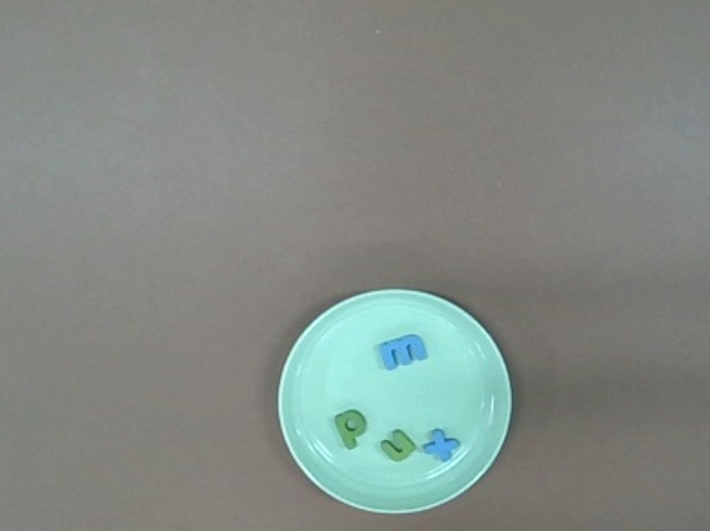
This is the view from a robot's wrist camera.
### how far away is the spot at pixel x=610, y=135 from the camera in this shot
That's 0.605 metres.

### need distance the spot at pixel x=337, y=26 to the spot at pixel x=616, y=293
About 0.330 metres, straight-line.

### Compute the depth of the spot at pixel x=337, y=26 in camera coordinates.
Around 0.601 metres.

